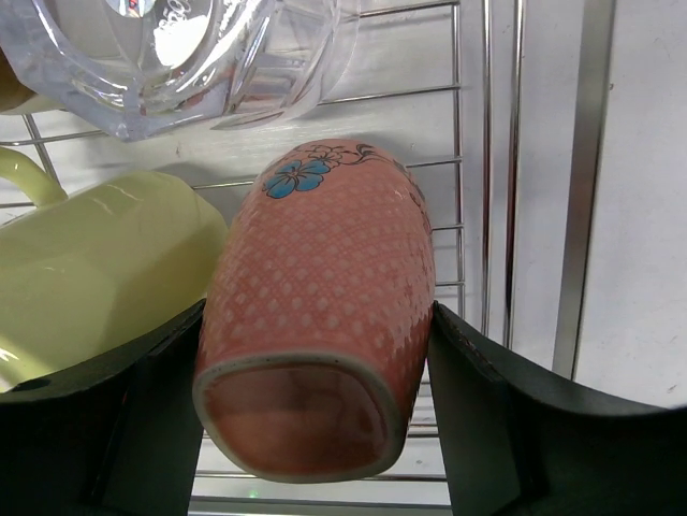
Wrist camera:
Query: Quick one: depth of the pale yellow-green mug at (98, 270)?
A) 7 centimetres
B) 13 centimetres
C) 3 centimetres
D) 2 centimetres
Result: B) 13 centimetres
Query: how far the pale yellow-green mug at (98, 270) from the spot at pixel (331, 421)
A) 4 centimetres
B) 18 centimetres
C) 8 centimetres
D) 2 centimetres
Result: C) 8 centimetres
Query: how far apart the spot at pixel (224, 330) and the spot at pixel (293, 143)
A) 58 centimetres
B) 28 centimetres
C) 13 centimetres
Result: C) 13 centimetres
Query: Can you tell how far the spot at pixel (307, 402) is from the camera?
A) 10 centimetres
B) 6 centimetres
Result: A) 10 centimetres
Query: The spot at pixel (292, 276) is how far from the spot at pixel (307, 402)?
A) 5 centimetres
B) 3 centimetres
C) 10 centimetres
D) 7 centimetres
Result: B) 3 centimetres
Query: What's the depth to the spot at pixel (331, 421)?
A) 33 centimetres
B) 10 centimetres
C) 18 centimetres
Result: B) 10 centimetres
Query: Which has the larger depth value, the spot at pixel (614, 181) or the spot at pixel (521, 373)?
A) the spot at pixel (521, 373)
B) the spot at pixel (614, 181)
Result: B) the spot at pixel (614, 181)
